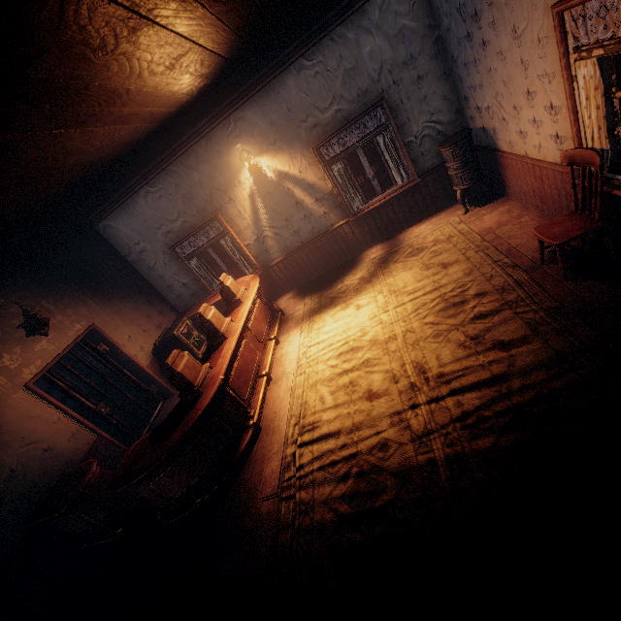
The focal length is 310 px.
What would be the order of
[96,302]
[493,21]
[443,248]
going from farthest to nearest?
[96,302], [443,248], [493,21]

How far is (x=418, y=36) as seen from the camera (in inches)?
204

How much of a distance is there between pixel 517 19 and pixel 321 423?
16.3ft

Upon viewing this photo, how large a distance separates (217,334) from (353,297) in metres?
2.53

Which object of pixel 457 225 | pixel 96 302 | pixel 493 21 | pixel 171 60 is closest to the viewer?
pixel 171 60

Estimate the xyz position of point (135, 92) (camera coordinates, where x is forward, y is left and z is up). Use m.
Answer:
(3.01, 1.70, 2.11)

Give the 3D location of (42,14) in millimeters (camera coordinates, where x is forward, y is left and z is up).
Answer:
(1558, 1346, 1487)

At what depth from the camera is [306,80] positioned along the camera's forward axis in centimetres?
557

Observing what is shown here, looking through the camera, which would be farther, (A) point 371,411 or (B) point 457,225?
(B) point 457,225

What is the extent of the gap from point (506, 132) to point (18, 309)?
8.21 m

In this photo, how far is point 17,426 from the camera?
14.8ft

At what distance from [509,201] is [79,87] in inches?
238

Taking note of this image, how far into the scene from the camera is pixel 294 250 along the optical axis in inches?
288

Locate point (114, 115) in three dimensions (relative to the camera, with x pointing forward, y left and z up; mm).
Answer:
(3172, 1997, 1987)

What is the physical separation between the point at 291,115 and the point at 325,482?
240 inches

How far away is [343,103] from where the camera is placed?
5730 mm

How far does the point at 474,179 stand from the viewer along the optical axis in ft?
18.0

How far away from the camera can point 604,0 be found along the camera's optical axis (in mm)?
2248

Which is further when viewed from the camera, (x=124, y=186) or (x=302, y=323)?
(x=124, y=186)

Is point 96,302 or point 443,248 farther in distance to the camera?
point 96,302

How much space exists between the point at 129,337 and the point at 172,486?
405cm

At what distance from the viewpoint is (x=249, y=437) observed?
4297mm

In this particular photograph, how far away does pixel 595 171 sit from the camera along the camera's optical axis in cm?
302
